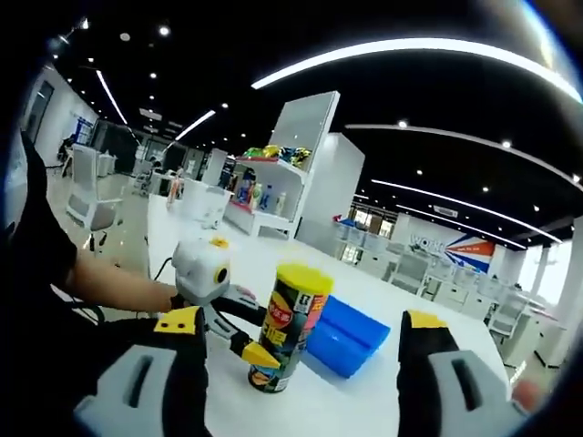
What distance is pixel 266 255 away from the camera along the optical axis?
924 mm

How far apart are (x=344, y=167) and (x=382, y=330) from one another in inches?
133.79

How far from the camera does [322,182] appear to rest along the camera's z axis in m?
3.174

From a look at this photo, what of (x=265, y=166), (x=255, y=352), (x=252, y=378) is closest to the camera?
(x=255, y=352)

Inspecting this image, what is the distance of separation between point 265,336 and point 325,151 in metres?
3.359

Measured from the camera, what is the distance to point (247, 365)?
24.9cm

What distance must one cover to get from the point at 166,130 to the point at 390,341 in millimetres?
8014

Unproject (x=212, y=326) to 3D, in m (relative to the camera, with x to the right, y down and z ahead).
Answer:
(-0.111, 0.135, 0.196)

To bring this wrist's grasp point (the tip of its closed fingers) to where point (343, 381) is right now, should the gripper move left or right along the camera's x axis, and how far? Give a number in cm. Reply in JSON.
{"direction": "right", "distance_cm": 6.9}

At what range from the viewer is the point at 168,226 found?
77.2 centimetres

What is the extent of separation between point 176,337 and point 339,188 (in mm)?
3556

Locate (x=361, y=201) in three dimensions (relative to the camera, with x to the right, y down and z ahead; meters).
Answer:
(2.002, -0.593, 6.179)

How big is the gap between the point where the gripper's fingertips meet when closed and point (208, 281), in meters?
0.154

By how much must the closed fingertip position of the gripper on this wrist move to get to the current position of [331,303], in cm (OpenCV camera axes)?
(7.1, 17.5, 35.8)

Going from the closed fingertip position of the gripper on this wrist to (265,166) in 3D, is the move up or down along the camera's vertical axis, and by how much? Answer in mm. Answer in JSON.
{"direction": "up", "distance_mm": 464}

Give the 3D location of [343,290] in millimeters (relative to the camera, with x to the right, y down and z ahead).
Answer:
(182, 304, 764)

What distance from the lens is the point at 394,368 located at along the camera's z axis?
1.006 ft

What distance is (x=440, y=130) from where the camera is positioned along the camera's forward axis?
2028 millimetres

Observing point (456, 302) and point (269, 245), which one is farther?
point (456, 302)

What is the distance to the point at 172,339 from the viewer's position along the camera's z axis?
0.062m

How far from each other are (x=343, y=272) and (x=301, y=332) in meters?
0.913

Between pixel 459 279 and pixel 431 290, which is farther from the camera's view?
pixel 431 290

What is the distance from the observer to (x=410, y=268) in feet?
6.895

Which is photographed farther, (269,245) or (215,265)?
(269,245)

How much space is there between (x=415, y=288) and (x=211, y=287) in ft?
8.173

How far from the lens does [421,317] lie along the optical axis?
0.081m

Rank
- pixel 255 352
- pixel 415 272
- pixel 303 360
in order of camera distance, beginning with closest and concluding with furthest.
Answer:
1. pixel 255 352
2. pixel 303 360
3. pixel 415 272
